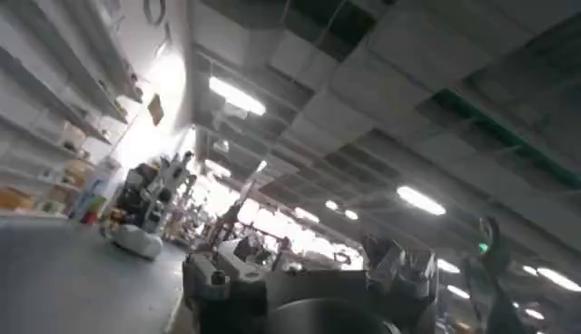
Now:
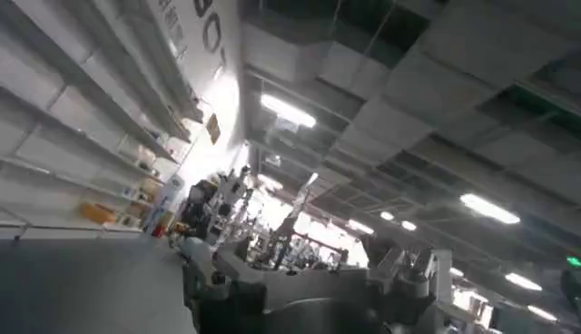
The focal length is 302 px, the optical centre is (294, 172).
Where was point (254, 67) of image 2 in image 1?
[203, 47]
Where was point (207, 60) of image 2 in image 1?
[148, 34]
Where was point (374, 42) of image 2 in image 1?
[325, 34]
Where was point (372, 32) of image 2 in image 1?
[323, 24]
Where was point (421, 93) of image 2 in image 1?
[366, 89]
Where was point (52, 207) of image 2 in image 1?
out of view
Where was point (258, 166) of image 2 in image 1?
[206, 151]
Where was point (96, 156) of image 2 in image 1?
[5, 132]
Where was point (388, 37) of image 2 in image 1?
[337, 31]
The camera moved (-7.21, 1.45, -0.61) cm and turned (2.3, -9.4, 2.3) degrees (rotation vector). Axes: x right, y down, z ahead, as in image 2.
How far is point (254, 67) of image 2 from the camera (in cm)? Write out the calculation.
Match in image 1: (203, 47)
Lens distortion: small
Corrected for the turn = (203, 47) rotated by (-2.3, 9.4, -2.3) degrees = (251, 68)
Shift in x = 251 - 254 = -3 px, too small to triangulate
Depth by eye ≈ 585.4 cm
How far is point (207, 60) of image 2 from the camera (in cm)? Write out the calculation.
Match in image 1: (148, 34)
Lens distortion: small
Corrected for the turn = (148, 34) rotated by (-2.3, 9.4, -2.3) degrees = (202, 61)
Shift in x = 202 - 207 = -5 px, too small to triangulate
Depth by eye ≈ 408.0 cm
